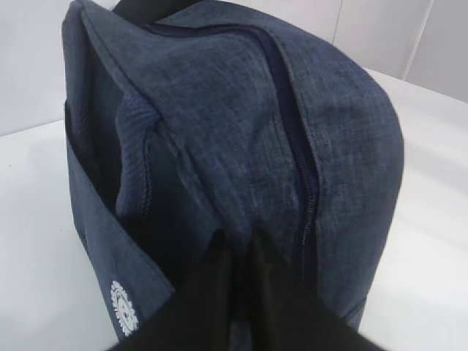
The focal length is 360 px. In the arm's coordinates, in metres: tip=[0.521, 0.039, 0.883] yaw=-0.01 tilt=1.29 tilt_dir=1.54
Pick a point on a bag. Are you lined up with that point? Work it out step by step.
Bag: at (215, 117)
Spot straight below the gripper: (240, 258)
Gap right in the picture ≈ -0.011 m
Gap up in the picture ≈ 0.024 m
Picture right, in the arm's axes = (cos(yaw), sin(yaw)) = (cos(-0.01), sin(-0.01)) = (1.000, -0.010)
Picture up, in the arm's axes = (-sin(yaw), cos(yaw)) = (0.010, 1.000)
Move = gap right * picture right + gap up * picture up = -0.011 * (1.000, -0.010) + 0.024 * (0.010, 1.000) = (-0.011, 0.024) m
Goal = tip + move = (0.521, 0.039) + (-0.011, 0.024) = (0.510, 0.063) m
Length of the move = sqrt((-0.011)^2 + 0.024^2) = 0.026 m
Lined up (within 0.02 m)? 0.026 >= 0.02, so no
